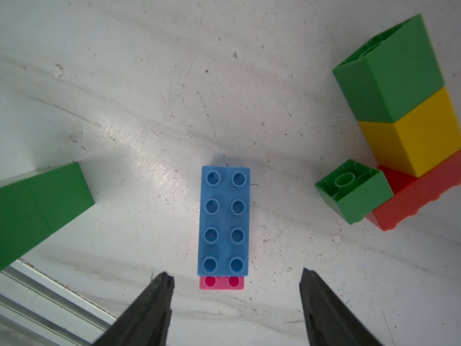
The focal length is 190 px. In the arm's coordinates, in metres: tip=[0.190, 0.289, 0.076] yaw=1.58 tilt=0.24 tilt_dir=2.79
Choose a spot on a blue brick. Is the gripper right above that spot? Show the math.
Blue brick: at (223, 249)
Going straight down, the gripper lands at: (234, 252)
Offset right in the image ≈ -0.006 m
Offset up in the image ≈ 0.001 m
Image right, in the arm's axes = (cos(yaw), sin(yaw)) = (cos(1.58), sin(1.58)) = (-0.009, 1.000)
Image up, in the arm's axes = (-sin(yaw), cos(yaw)) = (-1.000, -0.009)
Move = offset right · image right + offset up · image up = -0.006 · (-0.009, 1.000) + 0.001 · (-1.000, -0.009) = (-0.001, -0.006) m
Target = tip + move = (0.190, 0.289) + (-0.001, -0.006) = (0.189, 0.283) m
Distance to move = √((-0.001)² + (-0.006)²) = 0.006 m
Lined up (within 0.02 m)? 0.006 < 0.02, so yes
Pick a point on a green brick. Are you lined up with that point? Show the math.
Green brick: at (388, 76)
Going straight down, the gripper lands at: (234, 252)
Offset right in the image ≈ 0.083 m
Offset up in the image ≈ 0.094 m
Image right, in the arm's axes = (cos(yaw), sin(yaw)) = (cos(1.58), sin(1.58)) = (-0.009, 1.000)
Image up, in the arm's axes = (-sin(yaw), cos(yaw)) = (-1.000, -0.009)
Move = offset right · image right + offset up · image up = 0.083 · (-0.009, 1.000) + 0.094 · (-1.000, -0.009) = (-0.095, 0.082) m
Target = tip + move = (0.190, 0.289) + (-0.095, 0.082) = (0.095, 0.371) m
Distance to move = √((-0.095)² + 0.082²) = 0.125 m
Lined up (within 0.02 m)? 0.125 ≥ 0.02, so no
